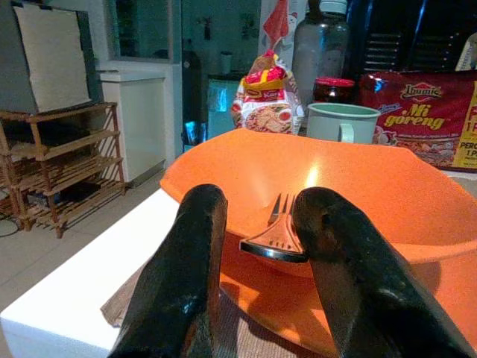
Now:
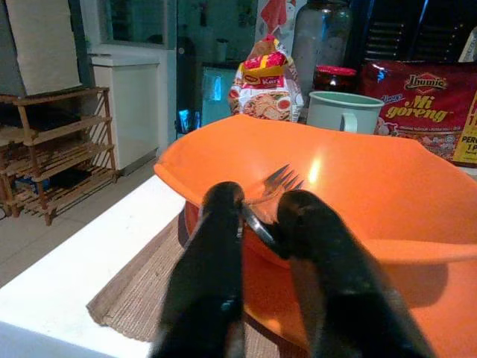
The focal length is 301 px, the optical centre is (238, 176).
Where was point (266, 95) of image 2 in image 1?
[267, 108]
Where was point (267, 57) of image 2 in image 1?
[267, 72]
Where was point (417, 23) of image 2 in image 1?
[413, 33]
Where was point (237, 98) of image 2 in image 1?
[239, 112]
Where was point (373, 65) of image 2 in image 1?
[370, 76]
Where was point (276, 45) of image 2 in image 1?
[275, 60]
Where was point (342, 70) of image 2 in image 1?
[341, 81]
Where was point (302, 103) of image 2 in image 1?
[302, 114]
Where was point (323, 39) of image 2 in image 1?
[321, 52]
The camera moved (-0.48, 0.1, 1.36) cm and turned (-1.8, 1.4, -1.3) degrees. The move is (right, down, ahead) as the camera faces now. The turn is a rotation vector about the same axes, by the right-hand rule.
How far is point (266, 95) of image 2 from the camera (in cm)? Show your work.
In image 1: (267, 108)
Lens distortion: small
With the camera's turn undone = (267, 108) rotated by (1.8, -1.4, 1.3) degrees = (261, 99)
Parallax in x = 261 - 266 = -5 px, too small to triangulate
Depth ≈ 41.6 cm
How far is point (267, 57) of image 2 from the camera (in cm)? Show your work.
In image 1: (267, 72)
Lens distortion: small
With the camera's turn undone = (267, 72) rotated by (1.8, -1.4, 1.3) degrees = (262, 62)
Parallax in x = 262 - 267 = -5 px, too small to triangulate
Depth ≈ 41.2 cm
